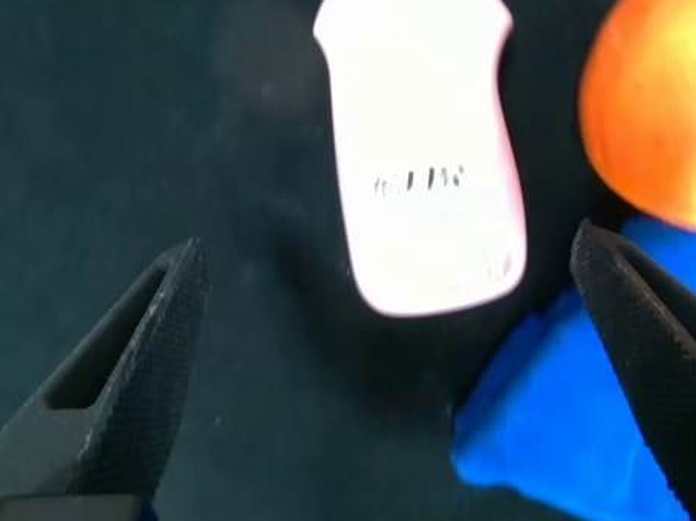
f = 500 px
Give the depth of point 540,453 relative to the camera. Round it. 16 cm.
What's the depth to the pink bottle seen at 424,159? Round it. 13 cm.
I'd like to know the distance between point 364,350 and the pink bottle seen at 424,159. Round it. 8 cm.
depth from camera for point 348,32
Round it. 12 cm.
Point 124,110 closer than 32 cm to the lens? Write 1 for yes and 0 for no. 1
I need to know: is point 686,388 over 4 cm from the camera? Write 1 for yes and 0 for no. 1
